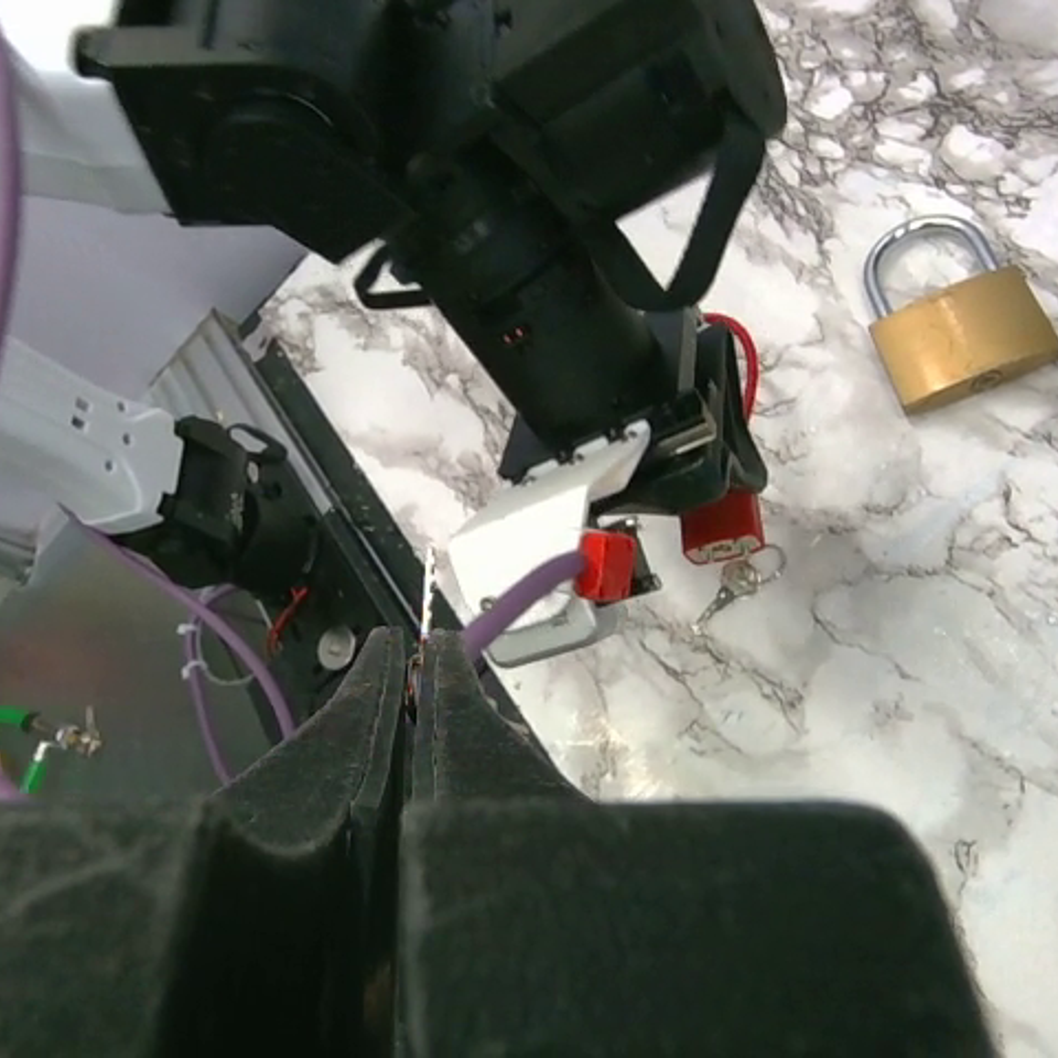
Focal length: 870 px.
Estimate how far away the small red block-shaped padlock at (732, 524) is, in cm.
35.0
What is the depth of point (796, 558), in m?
0.417
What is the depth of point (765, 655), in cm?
41.0
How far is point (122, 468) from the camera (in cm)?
45.1
